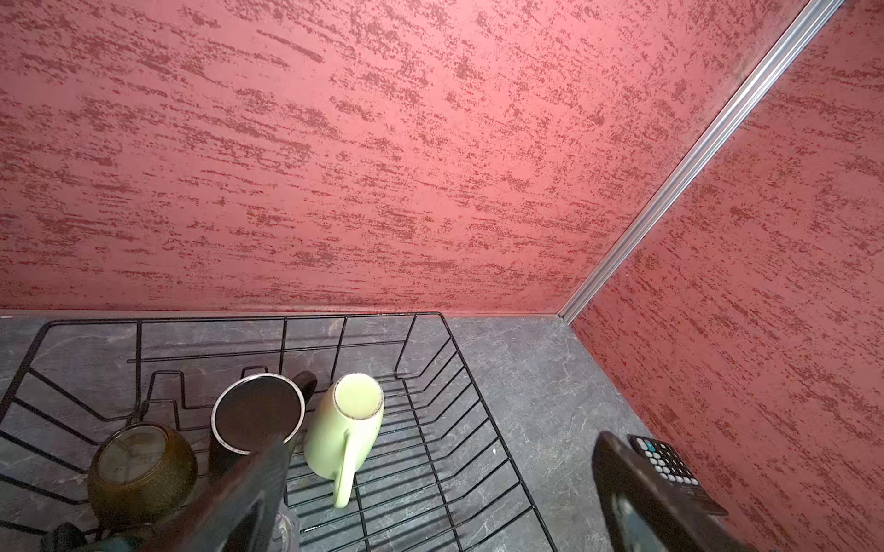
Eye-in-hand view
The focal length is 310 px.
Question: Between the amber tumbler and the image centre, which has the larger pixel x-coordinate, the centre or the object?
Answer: The centre

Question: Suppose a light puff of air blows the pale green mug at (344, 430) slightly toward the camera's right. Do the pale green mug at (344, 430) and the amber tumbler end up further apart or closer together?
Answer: Further apart

